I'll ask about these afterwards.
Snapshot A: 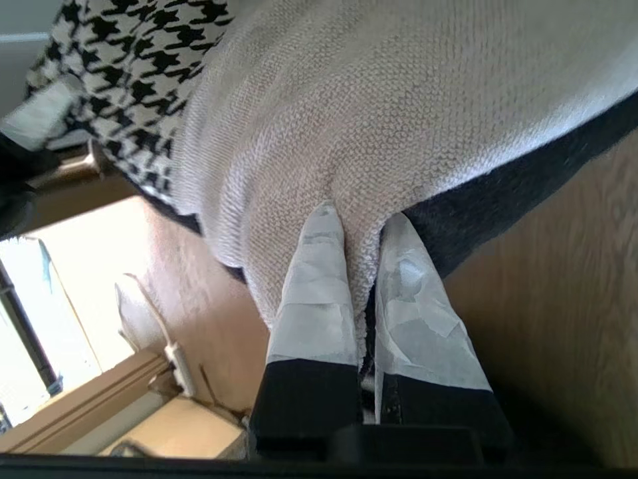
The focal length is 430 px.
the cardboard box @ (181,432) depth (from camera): 143 centimetres
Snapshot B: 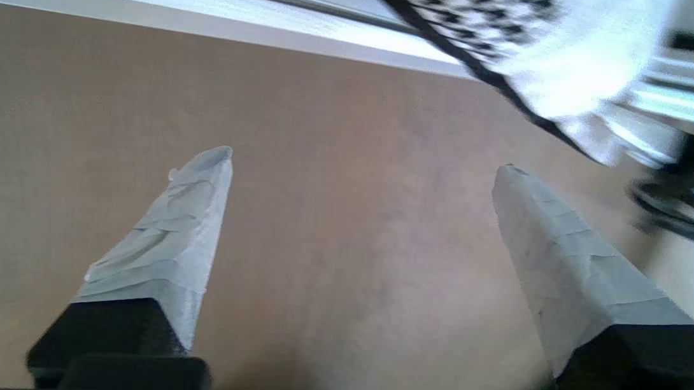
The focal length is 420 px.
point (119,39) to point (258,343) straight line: 38 centimetres
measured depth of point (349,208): 54 centimetres
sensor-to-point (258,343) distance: 52 centimetres
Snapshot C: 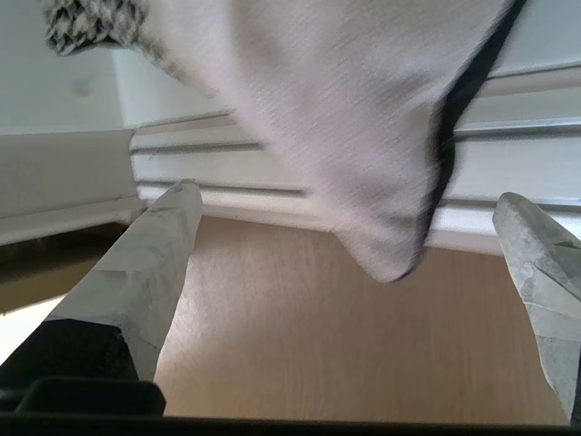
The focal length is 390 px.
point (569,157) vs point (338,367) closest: point (569,157)
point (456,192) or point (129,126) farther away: point (129,126)
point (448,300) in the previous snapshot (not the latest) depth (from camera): 87 centimetres
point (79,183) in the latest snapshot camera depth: 47 centimetres
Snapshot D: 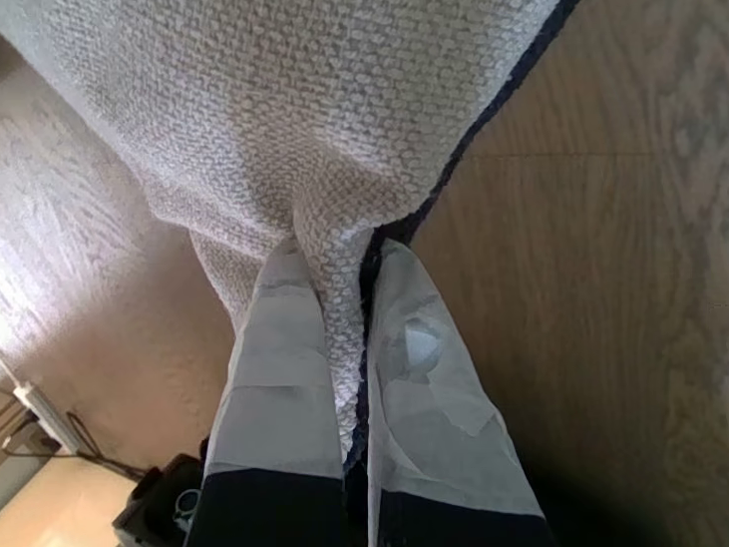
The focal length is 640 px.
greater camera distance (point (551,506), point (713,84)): point (551,506)
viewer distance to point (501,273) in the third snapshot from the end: 103 centimetres
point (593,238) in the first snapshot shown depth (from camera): 53 centimetres
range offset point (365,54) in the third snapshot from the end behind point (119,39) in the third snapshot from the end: 8 centimetres
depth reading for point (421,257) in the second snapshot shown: 73 centimetres
